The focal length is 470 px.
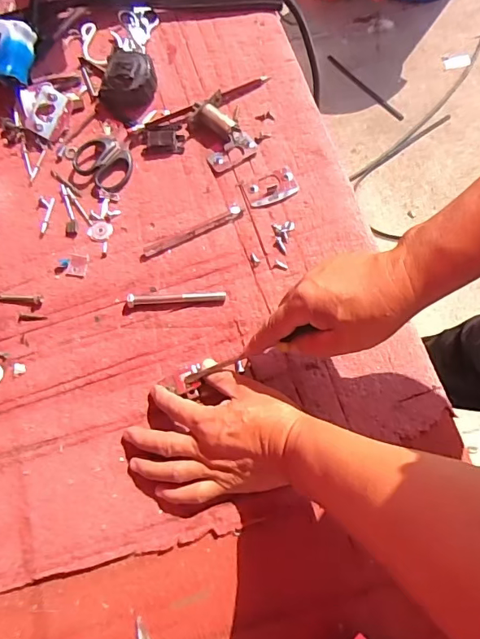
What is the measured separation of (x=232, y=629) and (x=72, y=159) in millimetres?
503

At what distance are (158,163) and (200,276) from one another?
0.15 meters

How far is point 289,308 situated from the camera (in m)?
0.37

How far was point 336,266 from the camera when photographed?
1.222 feet

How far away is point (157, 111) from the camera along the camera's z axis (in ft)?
1.76

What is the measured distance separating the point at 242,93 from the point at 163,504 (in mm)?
454

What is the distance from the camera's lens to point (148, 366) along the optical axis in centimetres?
46.4

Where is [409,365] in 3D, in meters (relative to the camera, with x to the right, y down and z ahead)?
(0.162, 0.044, 0.445)

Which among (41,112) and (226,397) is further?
(41,112)

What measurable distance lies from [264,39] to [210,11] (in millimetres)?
79

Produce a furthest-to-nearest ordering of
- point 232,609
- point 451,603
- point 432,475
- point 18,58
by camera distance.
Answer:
1. point 18,58
2. point 232,609
3. point 432,475
4. point 451,603

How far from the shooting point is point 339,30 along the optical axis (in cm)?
143.0

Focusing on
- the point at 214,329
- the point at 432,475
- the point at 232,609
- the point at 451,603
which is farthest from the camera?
the point at 214,329

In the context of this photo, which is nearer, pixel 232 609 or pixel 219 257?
pixel 232 609

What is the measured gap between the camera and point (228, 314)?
1.554 feet

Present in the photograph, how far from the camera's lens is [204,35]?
574 millimetres

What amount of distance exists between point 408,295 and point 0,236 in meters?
0.43

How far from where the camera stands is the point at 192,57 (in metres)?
0.56

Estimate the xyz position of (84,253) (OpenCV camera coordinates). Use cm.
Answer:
(-16.8, -7.1, 50.1)

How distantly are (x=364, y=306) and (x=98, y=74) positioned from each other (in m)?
0.45

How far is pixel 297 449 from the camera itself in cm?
36.1

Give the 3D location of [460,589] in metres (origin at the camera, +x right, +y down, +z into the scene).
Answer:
(0.099, 0.121, 0.208)

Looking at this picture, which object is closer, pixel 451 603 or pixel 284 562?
pixel 451 603
